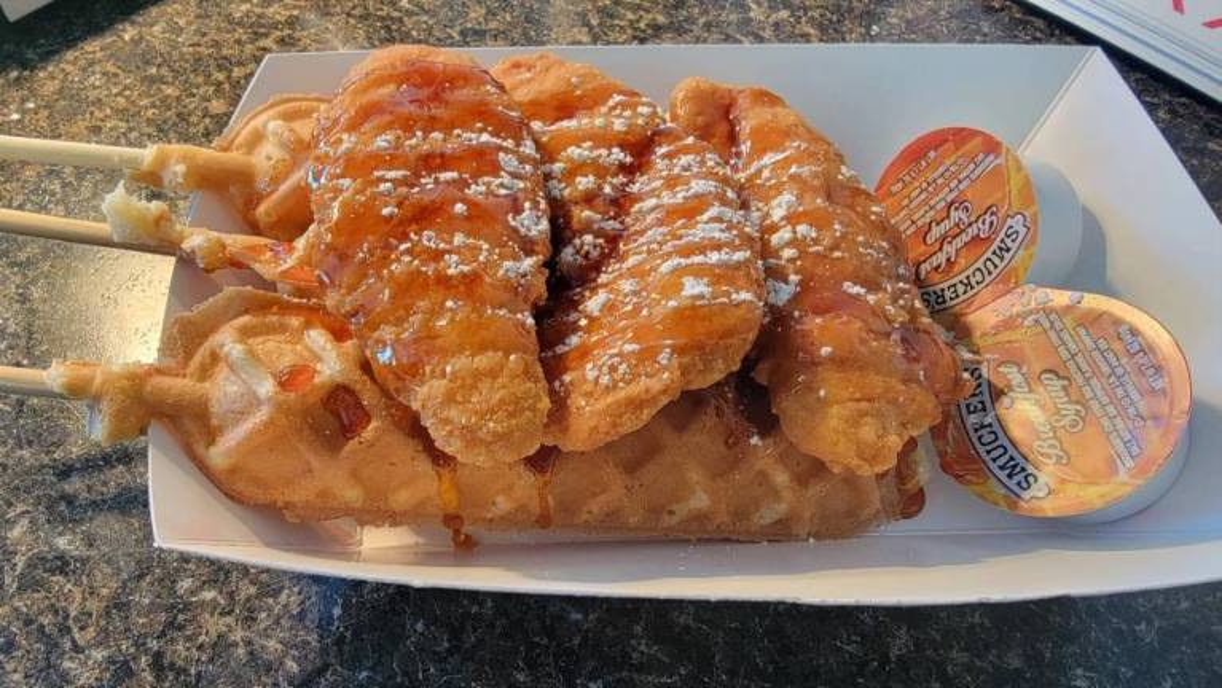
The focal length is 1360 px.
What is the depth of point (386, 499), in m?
0.254
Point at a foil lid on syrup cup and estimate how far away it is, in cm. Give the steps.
Pixel: (1066, 408)
Edges: (951, 408), (1187, 418)
Span in the image = sqrt((1187 - 951)**2 + (418 - 408)**2) = 236 px
Actual span ~ 4.8 cm
Distance = focal length * actual span / span in the image = 1360 * 4.8 / 236 = 27.7 cm
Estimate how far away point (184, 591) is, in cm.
27.0
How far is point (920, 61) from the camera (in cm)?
33.3
